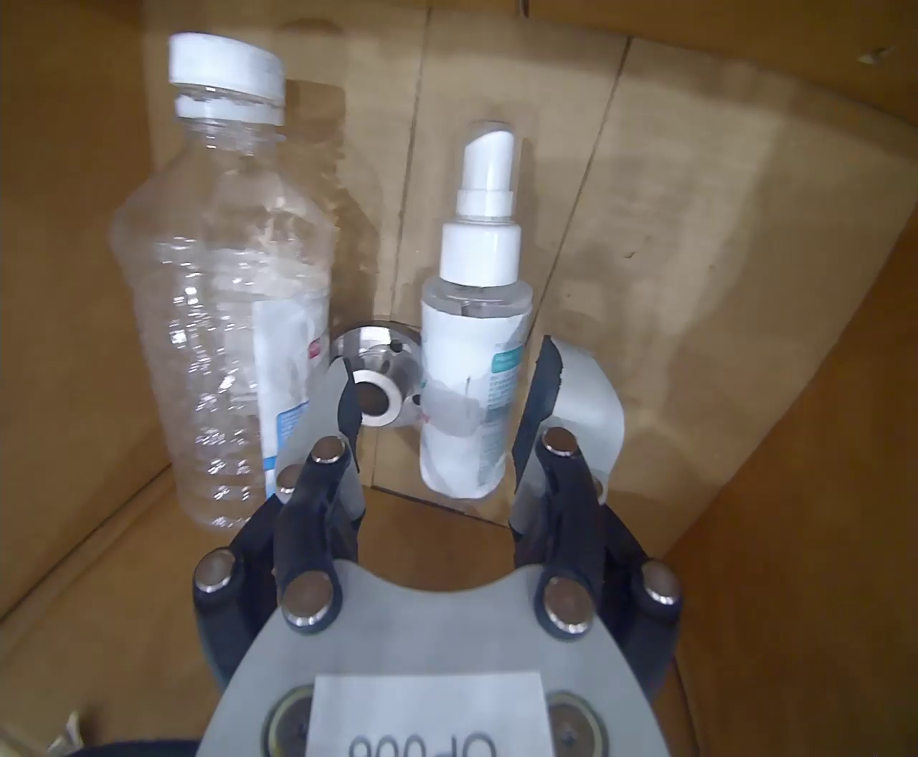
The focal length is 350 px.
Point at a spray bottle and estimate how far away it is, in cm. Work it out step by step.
Position in the image: (468, 373)
Edge pixels: (474, 499), (479, 130)
Span in the image = sqrt((479 - 474)^2 + (499 - 130)^2) = 369 px
Physical span ≈ 13.1 cm
Depth = focal length * physical span / span in the image = 350 * 13.1 / 369 = 12.4 cm
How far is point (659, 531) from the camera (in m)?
0.176
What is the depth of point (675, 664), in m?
0.151
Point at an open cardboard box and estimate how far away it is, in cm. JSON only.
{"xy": [718, 213], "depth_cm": 10.6}
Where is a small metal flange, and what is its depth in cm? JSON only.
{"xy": [377, 380], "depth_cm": 14.2}
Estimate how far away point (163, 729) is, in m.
0.106
